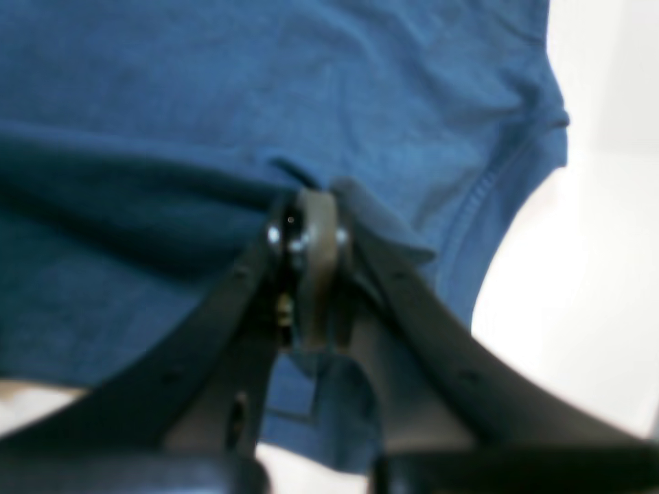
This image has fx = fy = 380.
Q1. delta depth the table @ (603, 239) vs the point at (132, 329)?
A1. 7.5 cm

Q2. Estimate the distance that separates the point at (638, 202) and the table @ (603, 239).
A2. 3.6 cm

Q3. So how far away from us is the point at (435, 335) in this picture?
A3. 6.7 cm

